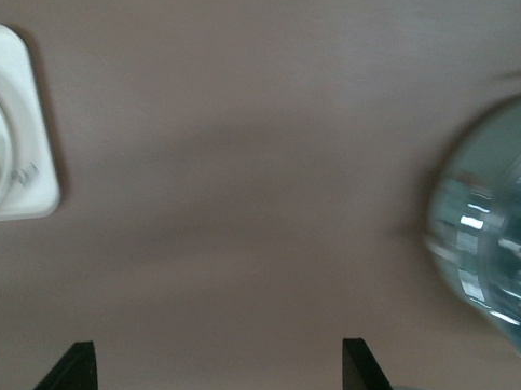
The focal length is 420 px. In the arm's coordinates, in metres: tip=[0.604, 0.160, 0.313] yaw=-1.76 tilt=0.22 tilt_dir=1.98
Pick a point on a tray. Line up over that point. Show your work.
Tray: at (35, 150)
Spot straight below the gripper: (285, 183)
Gap right in the picture ≈ -0.295 m
Gap up in the picture ≈ 0.036 m
Picture right, in the arm's axes = (cos(yaw), sin(yaw)) = (cos(-1.76), sin(-1.76)) = (-0.188, -0.982)
Picture up, in the arm's axes = (-sin(yaw), cos(yaw)) = (0.982, -0.188)
Move = gap right · picture right + gap up · picture up = -0.295 · (-0.188, -0.982) + 0.036 · (0.982, -0.188) = (0.091, 0.283) m
New position = tip + move = (0.604, 0.160) + (0.091, 0.283) = (0.695, 0.443) m
Length of the move = √(0.091² + 0.283²) = 0.297 m
Lined up already (within 0.02 m)? 0.297 ≥ 0.02, so no
